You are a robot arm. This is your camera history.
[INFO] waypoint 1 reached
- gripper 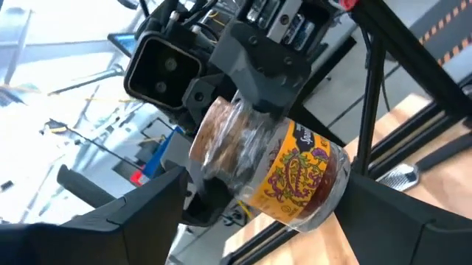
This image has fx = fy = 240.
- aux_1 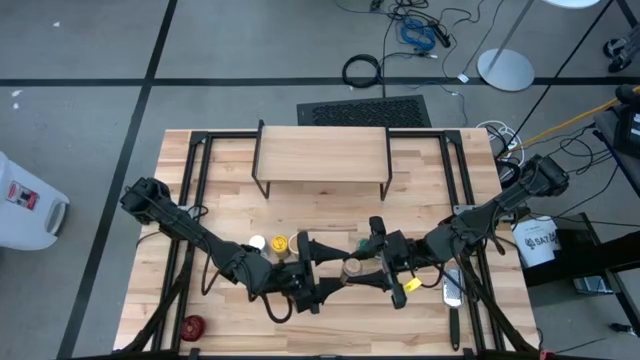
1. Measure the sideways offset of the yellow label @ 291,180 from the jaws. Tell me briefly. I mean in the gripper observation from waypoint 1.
Roughly 1.0 cm right for the yellow label @ 291,180.
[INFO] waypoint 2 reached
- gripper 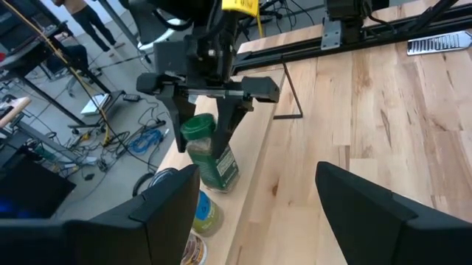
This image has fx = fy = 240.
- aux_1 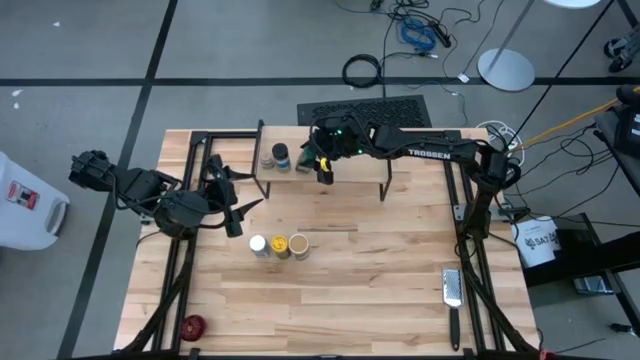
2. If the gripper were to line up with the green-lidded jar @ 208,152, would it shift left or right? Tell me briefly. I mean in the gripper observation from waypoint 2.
Confirmed: left.
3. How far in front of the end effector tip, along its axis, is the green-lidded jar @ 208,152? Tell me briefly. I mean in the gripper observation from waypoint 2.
17.4 cm along the approach axis.
